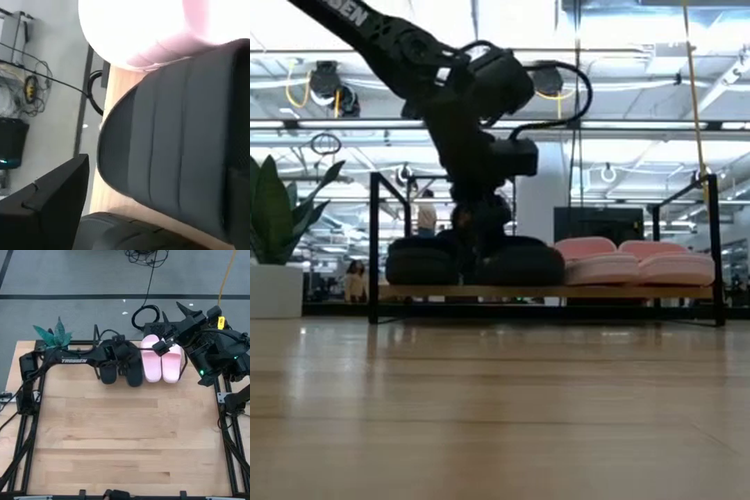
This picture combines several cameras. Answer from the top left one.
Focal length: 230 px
### What's the left-right and up-down distance between where the gripper is pointing and the pink slide at x=139, y=28? Roughly is fine. Spell it out.
Left by zero centimetres; up by seven centimetres

### How far ahead of the fingertips is the pink slide at x=139, y=28, measured along the gripper's pointing direction? Roughly is fine. Spell it out.
Six centimetres

